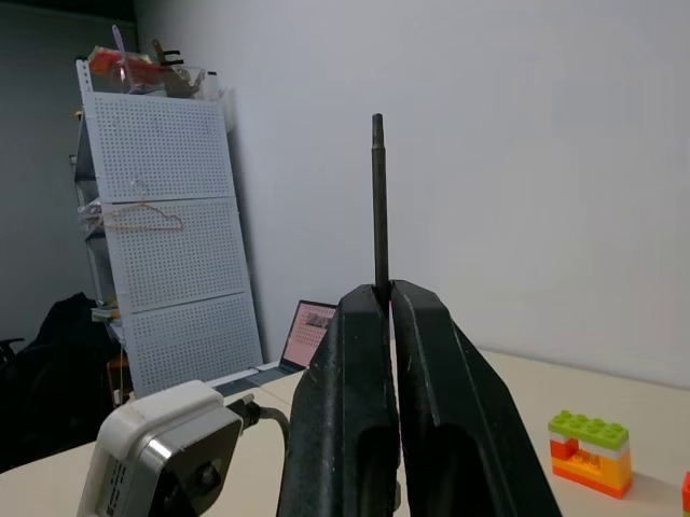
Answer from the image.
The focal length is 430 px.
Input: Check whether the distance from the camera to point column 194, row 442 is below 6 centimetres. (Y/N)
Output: N
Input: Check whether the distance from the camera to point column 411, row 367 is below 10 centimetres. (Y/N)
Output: Y
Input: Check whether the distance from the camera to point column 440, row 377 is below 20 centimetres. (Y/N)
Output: Y
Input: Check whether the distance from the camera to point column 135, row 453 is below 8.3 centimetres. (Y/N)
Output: N
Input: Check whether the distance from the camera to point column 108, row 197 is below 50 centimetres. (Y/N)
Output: N
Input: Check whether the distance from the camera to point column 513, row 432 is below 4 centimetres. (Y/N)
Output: N
